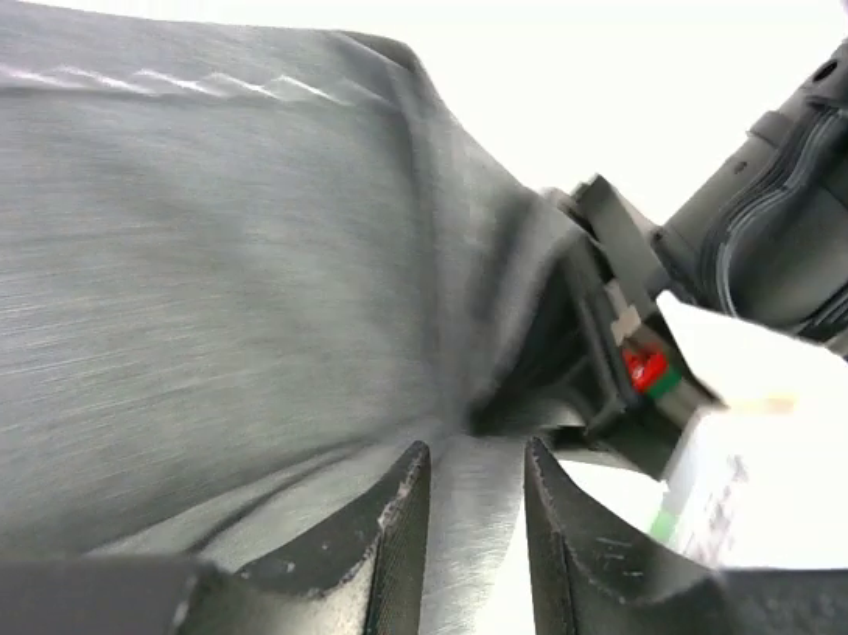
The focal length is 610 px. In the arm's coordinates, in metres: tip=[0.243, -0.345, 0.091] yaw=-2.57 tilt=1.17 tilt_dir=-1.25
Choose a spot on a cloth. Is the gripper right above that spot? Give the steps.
Cloth: pixel (257, 271)
Where the gripper would land: (357, 472)
Error right in the image ~ -0.040 m
Error up in the image ~ 0.067 m
Image right, in the arm's axes = (cos(yaw), sin(yaw)) = (cos(-2.57), sin(-2.57)) = (-0.841, -0.541)
Image up, in the arm's axes = (-sin(yaw), cos(yaw)) = (0.541, -0.841)
Move = error right * image right + error up * image up = -0.040 * (-0.841, -0.541) + 0.067 * (0.541, -0.841) = (0.070, -0.035) m
New position = tip + move = (0.243, -0.345) + (0.070, -0.035) = (0.313, -0.380) m
Distance to move = sqrt(0.070**2 + (-0.035)**2) = 0.078 m
Lined up (within 0.02 m)? 0.078 >= 0.02, so no
